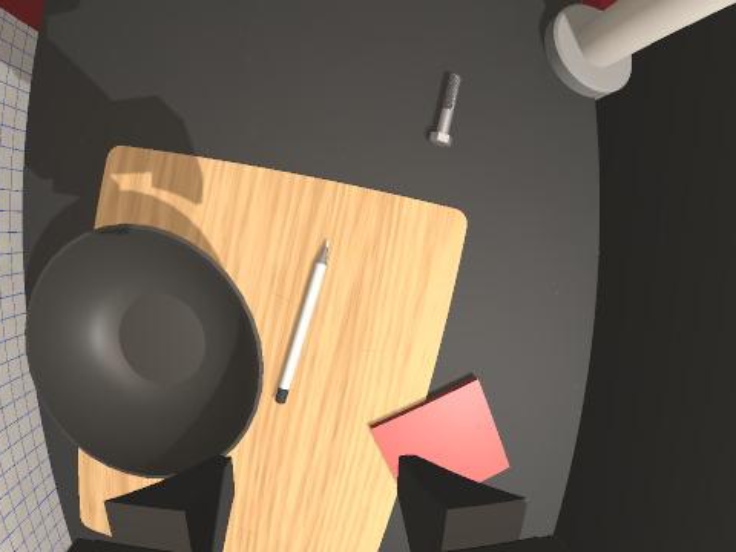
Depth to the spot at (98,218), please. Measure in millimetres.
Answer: Around 333 mm
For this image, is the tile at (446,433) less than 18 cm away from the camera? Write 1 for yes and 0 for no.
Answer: 0
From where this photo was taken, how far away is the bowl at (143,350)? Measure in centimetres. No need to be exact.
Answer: Around 34 cm
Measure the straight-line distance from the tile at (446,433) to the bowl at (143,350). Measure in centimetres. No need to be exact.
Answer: Around 27 cm
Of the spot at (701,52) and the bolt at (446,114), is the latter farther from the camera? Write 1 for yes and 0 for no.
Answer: 0
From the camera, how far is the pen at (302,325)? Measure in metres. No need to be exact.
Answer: Around 0.35 m
